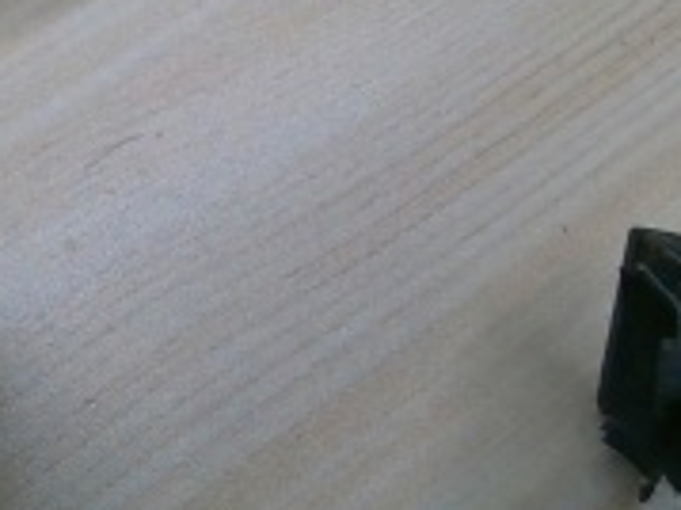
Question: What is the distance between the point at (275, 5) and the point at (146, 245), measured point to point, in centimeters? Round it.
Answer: 5

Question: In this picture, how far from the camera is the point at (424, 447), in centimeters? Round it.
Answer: 10

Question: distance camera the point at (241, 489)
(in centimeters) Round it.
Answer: 10

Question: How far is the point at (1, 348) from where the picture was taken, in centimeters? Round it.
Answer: 10

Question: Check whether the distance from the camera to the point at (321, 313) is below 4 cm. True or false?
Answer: False.

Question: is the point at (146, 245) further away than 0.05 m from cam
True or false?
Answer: True.

